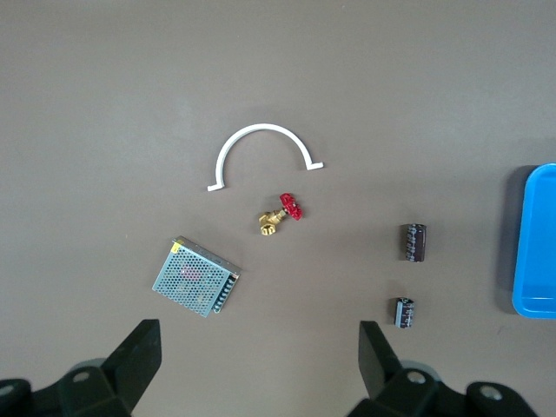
Q1. Tell me whether the surface at (264,14) is closer to the camera than the surface at (201,354). Yes or no?
A1. Yes

Q2. Distance of the surface at (439,353) from the lens? A rough figure will do.
A2. 25 inches

Q3. need distance the surface at (47,45) to the grey power supply located at (196,277)
A rough figure will do.
A3. 19 inches

Q4. What's the camera's distance to the grey power supply located at (196,277)? A rough figure will do.
A4. 23 inches

Q5. please estimate depth for the surface at (243,20)
A rough figure will do.
A5. 22 inches

Q6. Depth reading at the surface at (317,132)? A rough figure will do.
A6. 23 inches

